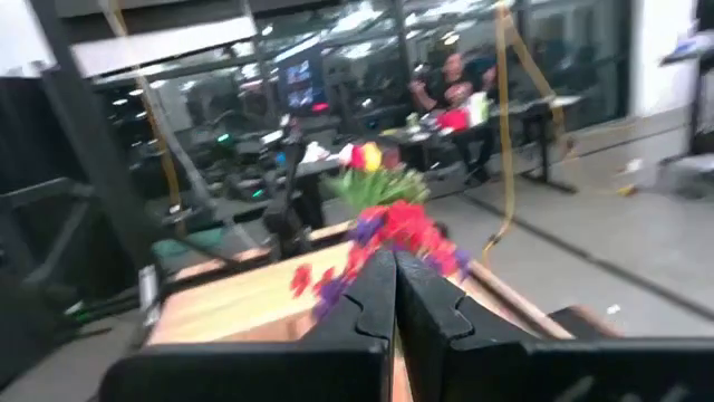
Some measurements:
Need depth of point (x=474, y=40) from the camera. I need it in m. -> approximately 4.09 m
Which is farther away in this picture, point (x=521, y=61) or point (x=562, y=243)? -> point (x=521, y=61)
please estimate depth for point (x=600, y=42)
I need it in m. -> approximately 4.66 m
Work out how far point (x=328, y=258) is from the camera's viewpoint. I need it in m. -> approximately 0.70 m
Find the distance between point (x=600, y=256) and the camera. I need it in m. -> approximately 2.21 m
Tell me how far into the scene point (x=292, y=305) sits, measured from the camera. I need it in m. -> approximately 0.57 m
